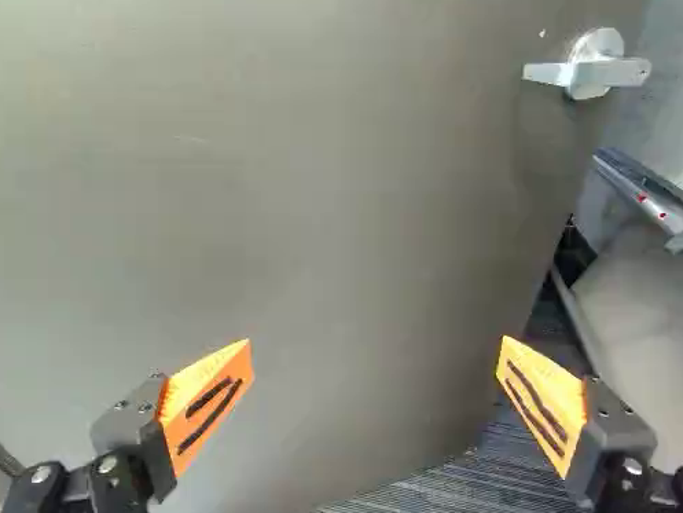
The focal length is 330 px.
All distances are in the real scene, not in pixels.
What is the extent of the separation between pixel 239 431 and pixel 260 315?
0.268 meters

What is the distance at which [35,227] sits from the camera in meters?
0.342

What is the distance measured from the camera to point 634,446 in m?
0.099

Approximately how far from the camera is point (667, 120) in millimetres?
887

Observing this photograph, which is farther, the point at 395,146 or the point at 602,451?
the point at 395,146

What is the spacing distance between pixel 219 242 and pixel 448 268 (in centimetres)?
35.0

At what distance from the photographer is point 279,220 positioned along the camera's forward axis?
16.08 inches

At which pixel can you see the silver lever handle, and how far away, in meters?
(590,68), 0.361 meters

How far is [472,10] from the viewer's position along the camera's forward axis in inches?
13.75

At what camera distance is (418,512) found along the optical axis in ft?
2.761

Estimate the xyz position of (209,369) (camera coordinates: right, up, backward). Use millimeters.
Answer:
(-60, -52, -152)

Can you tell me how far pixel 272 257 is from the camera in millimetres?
432

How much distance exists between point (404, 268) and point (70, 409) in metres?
0.509

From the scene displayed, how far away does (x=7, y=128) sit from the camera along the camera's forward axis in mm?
298

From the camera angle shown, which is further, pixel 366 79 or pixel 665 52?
pixel 665 52

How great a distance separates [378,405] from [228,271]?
1.470ft

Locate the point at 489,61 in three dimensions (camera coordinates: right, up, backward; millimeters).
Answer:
(175, 230, -381)

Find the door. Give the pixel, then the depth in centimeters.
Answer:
(316, 161), 38.4 centimeters

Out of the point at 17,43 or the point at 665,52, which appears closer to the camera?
the point at 17,43
